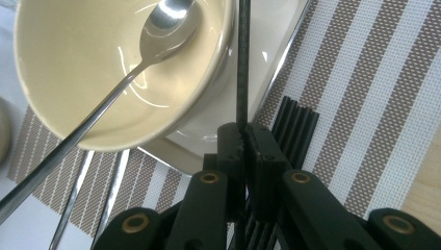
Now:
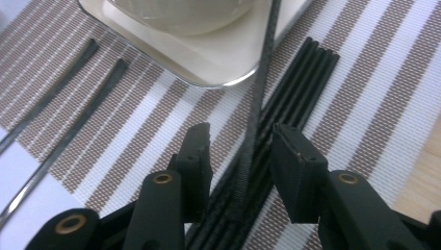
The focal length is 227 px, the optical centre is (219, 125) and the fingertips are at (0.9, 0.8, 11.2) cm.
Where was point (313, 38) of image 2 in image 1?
[290, 97]
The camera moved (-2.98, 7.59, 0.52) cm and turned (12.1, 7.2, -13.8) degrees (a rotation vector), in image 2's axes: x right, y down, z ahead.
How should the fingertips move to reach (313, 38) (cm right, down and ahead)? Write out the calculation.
In image 1: (290, 97)
Lens distortion: small
Corrected for the turn = (290, 97) rotated by (-12.1, -7.2, 13.8) degrees = (259, 159)
Shift in y = 159 - 38 = 121 px
Pixels from centre = 159 - 125 = 34 px
Depth = (focal length × move down - pixels from centre × move ahead) / shift = (227 × 7.59 - 34 × 0.52) / 121 = (1722.93 - 17.68) / 121 = 1705.25 / 121 = 14.1 cm
Right of the camera ≈ 5.9 cm
Down from the camera ≈ -5.5 cm
Offset = (right, down, depth) - fingertips = (5.9, -5.5, 14.1) - (0.9, 0.8, 11.2) = (5.0, -6.3, 2.9) cm
Between the fingers? no
